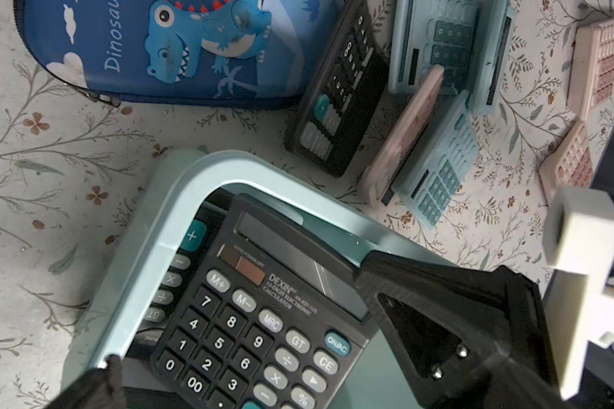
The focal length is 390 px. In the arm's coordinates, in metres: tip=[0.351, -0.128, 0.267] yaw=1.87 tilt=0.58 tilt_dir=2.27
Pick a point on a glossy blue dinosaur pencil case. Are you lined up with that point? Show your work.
Glossy blue dinosaur pencil case: at (178, 21)
Going straight down, the gripper lands at: (182, 226)
Offset right in the image ≈ 0.031 m
Offset up in the image ≈ 0.092 m
Image right, in the arm's axes = (cos(yaw), sin(yaw)) = (cos(1.87), sin(1.87)) = (-0.295, 0.956)
Image up, in the arm's axes = (-sin(yaw), cos(yaw)) = (-0.956, -0.295)
Move = offset right * image right + offset up * image up = 0.031 * (-0.295, 0.956) + 0.092 * (-0.956, -0.295) = (-0.097, 0.002) m
Target = tip + move = (0.351, -0.128) + (-0.097, 0.002) = (0.254, -0.126) m
Length of the move = sqrt((-0.097)^2 + 0.002^2) = 0.097 m
Lined up (within 0.02 m)? 0.097 >= 0.02, so no
